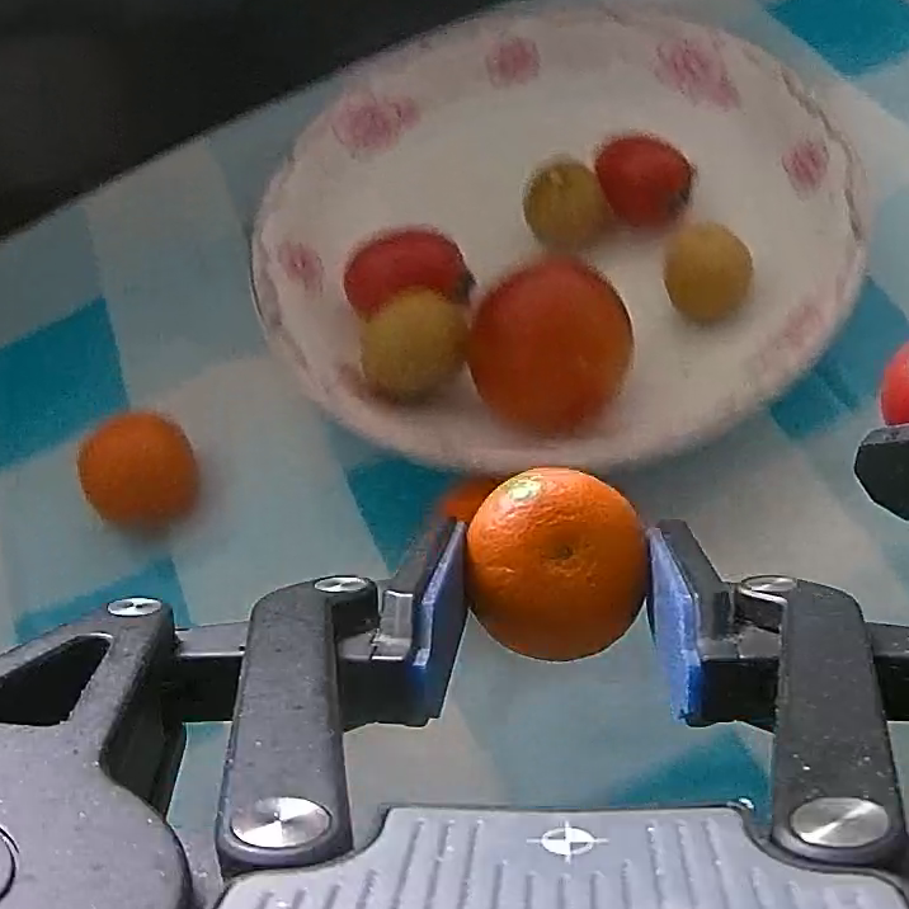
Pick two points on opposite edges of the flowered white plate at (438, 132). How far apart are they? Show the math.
True size ≈ 17.5 cm
Edge pixels: (253, 245), (866, 236)
Size in pixels = √((866 − 253)² + (245 − 236)²) = 613 px
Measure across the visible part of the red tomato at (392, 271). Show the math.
True size ≈ 3.4 cm
Edge pixels: (343, 279), (463, 261)
Size in pixels = √((463 − 343)² + (279 − 261)²) = 121 px
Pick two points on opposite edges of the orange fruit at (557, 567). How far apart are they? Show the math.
True size ≈ 3.0 cm
Edge pixels: (557, 467), (557, 660)
Size in pixels = 660 − 467 = 193 px
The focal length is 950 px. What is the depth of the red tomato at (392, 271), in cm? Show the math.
Depth = focal length × true size ÷ size in pixels = 950 × 3.4 ÷ 121 = 26.7 cm
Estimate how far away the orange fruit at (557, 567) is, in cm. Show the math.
Depth = focal length × true size ÷ size in pixels = 950 × 3.0 ÷ 193 = 14.8 cm
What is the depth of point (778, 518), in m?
0.236
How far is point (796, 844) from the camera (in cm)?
6.0
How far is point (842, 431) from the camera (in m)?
0.250
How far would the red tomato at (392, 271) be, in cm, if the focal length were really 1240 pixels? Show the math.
Depth = focal length × true size ÷ size in pixels = 1240 × 3.4 ÷ 121 = 34.8 cm
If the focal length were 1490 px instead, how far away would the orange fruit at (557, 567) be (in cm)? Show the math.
Depth = focal length × true size ÷ size in pixels = 1490 × 3.0 ÷ 193 = 23.2 cm
